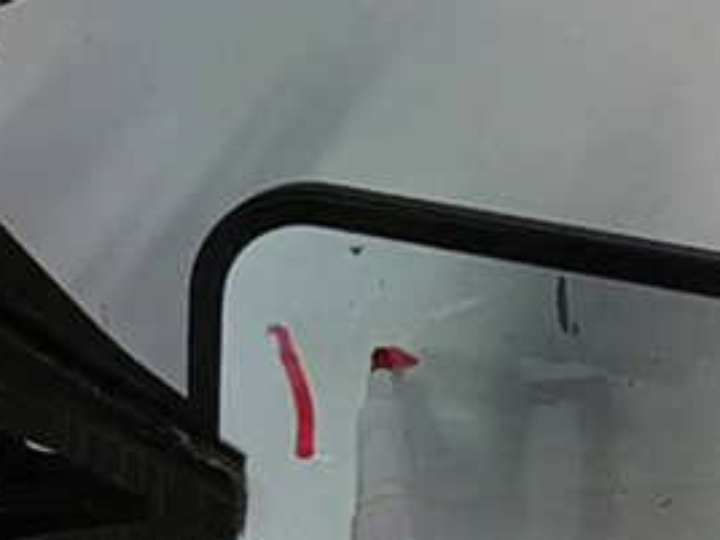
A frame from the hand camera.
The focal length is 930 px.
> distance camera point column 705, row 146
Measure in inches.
15.2 inches.
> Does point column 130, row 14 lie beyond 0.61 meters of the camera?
No.
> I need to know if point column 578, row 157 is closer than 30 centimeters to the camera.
No.
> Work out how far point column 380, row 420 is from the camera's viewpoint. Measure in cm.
12.5 centimeters.
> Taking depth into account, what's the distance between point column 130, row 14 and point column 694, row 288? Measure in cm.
41.7 centimeters.
